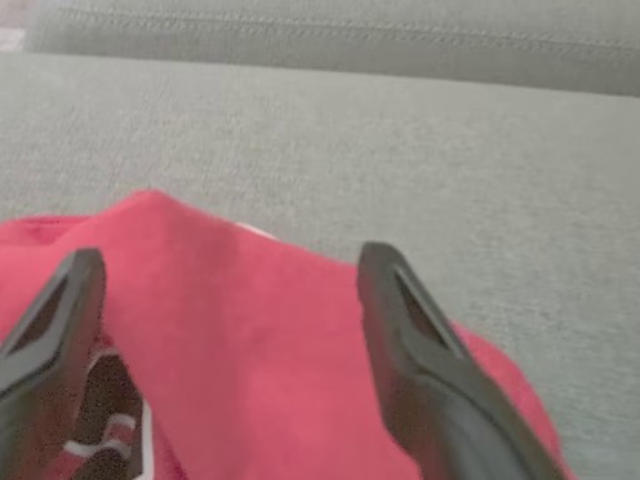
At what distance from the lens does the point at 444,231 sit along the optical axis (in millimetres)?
230

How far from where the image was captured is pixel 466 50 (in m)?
0.462

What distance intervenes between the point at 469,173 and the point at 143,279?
0.170 m

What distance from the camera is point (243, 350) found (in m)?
0.137

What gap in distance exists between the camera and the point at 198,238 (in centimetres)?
14.2

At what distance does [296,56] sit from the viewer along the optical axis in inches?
18.08

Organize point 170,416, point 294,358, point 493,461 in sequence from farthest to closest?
1. point 294,358
2. point 170,416
3. point 493,461

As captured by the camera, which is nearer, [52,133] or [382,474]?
[382,474]

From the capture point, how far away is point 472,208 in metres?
0.243

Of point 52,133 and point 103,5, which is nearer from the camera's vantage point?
point 52,133

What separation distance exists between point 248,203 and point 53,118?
0.342 ft

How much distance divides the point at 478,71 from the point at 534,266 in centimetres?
27.7

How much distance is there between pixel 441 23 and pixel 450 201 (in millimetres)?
261

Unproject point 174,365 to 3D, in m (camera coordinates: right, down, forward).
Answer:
(-0.028, 0.024, 0.119)

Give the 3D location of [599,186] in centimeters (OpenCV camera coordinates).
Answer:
(10.8, -2.1, 26.6)

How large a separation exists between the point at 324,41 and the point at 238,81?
160 millimetres

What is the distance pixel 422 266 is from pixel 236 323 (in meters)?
0.091

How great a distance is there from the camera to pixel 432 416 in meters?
0.081

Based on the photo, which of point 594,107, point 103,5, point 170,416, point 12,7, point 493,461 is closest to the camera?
point 493,461

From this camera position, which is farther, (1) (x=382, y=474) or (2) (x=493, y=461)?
(1) (x=382, y=474)

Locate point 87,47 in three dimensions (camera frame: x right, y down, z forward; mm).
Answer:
(-175, -146, 455)

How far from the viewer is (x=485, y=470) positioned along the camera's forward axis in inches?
2.89

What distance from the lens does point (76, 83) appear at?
0.967 feet
